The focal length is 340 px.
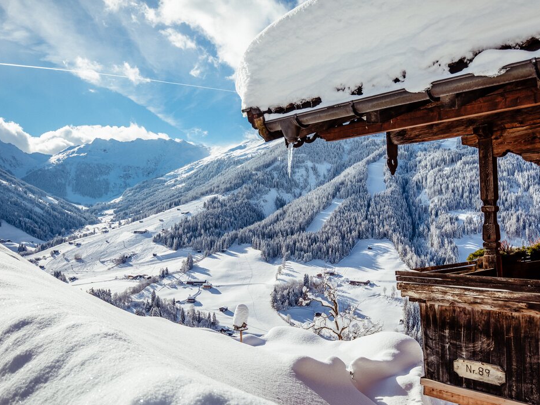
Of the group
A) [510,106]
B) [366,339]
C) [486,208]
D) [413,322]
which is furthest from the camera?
[413,322]

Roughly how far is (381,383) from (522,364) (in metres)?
7.11

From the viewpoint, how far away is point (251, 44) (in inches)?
147

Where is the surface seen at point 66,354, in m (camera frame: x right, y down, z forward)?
(-1.50, 1.13, 2.55)

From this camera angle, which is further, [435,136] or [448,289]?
[435,136]

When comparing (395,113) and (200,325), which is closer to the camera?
(395,113)

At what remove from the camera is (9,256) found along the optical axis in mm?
7119

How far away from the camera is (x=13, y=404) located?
234cm

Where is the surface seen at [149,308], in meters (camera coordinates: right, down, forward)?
(-23.12, 20.30, 65.86)

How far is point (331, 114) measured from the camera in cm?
339

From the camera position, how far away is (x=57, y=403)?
2220 millimetres

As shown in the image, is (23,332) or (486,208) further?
(486,208)

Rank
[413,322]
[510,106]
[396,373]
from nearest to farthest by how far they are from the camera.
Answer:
[510,106], [396,373], [413,322]

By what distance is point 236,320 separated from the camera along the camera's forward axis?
1831cm

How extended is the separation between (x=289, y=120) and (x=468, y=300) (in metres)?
2.72

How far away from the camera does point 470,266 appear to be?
14.2 ft

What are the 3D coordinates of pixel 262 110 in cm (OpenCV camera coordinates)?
(-8, -101, 376)

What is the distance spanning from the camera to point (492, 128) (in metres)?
4.10

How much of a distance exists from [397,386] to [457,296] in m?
7.15

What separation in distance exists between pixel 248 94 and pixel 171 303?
71.4 m

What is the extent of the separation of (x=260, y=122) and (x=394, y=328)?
6842 centimetres

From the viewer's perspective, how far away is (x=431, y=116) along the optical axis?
3.75m

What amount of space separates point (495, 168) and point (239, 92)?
315 centimetres
